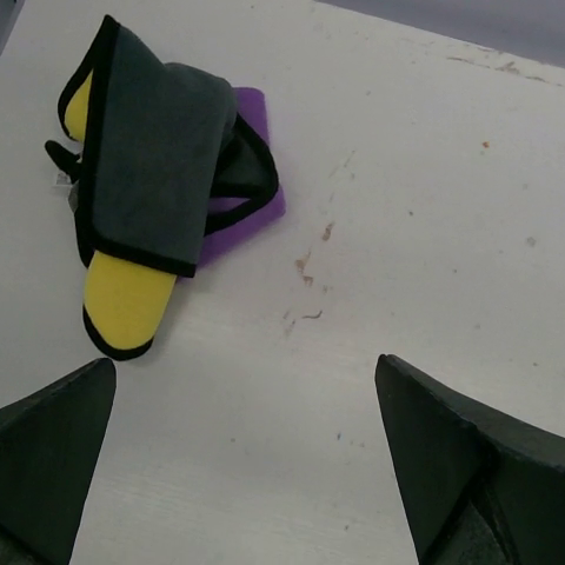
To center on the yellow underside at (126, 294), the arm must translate left.
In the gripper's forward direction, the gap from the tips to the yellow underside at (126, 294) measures 121 millimeters.
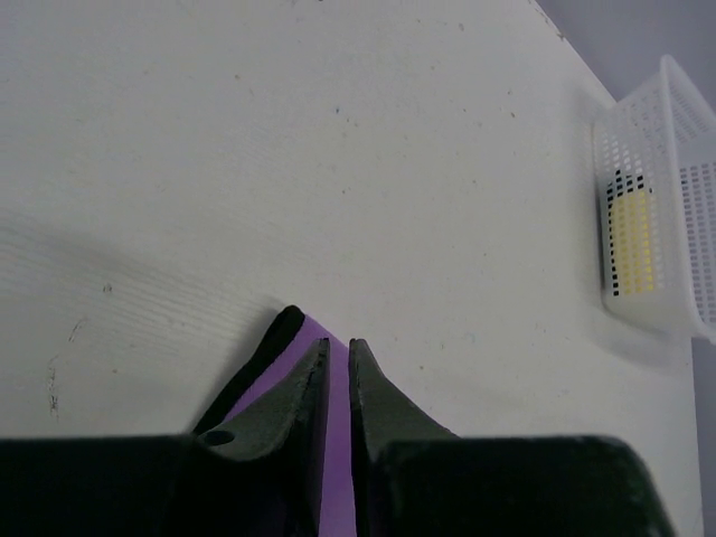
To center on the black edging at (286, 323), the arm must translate left.
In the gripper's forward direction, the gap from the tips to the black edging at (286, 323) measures 72 millimeters.
